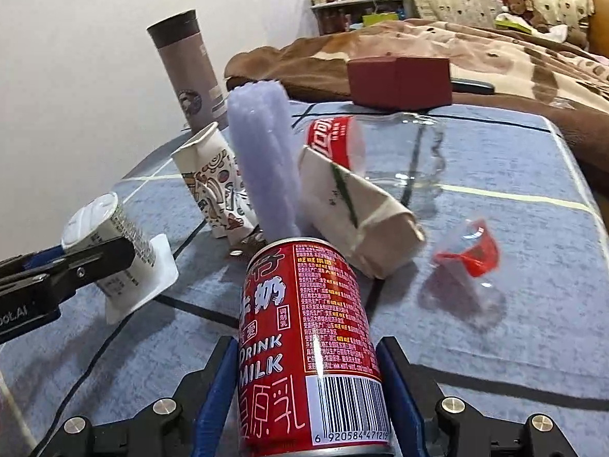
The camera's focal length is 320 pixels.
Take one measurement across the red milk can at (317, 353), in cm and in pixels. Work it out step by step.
True size ≈ 4.4 cm
Endpoints: (238, 365), (372, 345)
Apparent size = √((372 − 238)² + (365 − 345)²) = 135 px
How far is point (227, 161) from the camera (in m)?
0.196
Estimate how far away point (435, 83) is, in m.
0.319
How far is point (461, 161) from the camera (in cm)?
24.6
